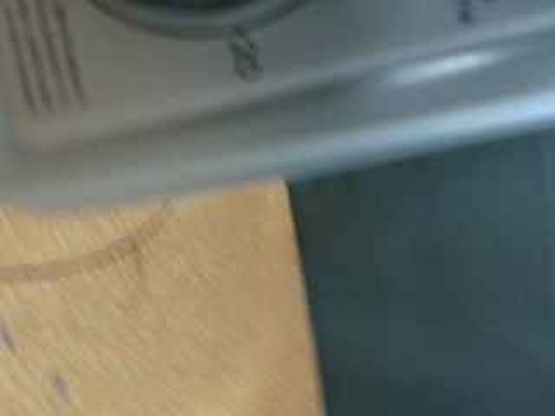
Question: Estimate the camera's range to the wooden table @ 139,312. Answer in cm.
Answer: about 23.0 cm

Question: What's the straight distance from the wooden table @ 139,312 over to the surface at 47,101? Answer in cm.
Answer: about 17.8 cm

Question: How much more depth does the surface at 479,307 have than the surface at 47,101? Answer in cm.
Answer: about 34.9 cm

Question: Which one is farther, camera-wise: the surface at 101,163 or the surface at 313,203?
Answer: the surface at 313,203

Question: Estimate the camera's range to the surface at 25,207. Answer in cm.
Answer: about 7.0 cm

